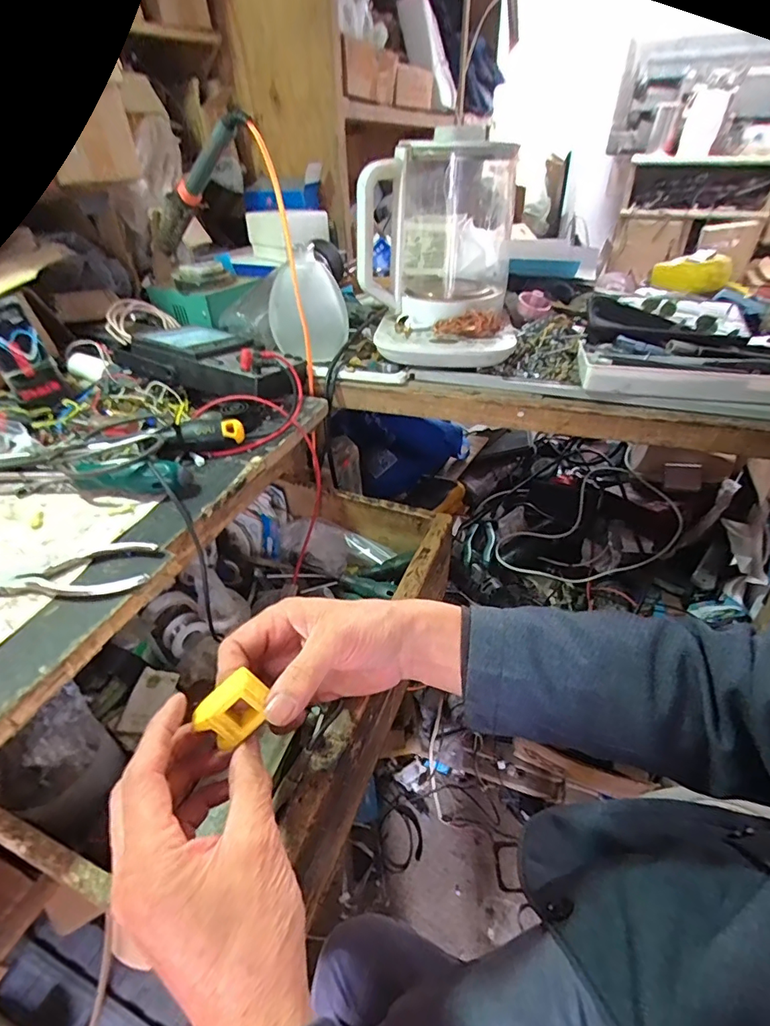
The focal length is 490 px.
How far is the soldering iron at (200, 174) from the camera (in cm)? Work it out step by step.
Edges: (236, 108), (157, 251)
Physical span across the line of sight ≈ 19.1 cm
Span in pixels = sqrt((236 - 157)^2 + (251 - 108)^2) = 163 px
Distance = focal length * physical span / span in pixels = 490 * 19.1 / 163 = 57.4 cm
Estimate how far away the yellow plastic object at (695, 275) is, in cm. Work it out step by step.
Edges: (649, 273), (732, 273)
Physical span across the line of sight ≈ 10.7 cm
Span in pixels = 732 - 649 = 83 px
Distance = focal length * physical span / span in pixels = 490 * 10.7 / 83 = 63.2 cm
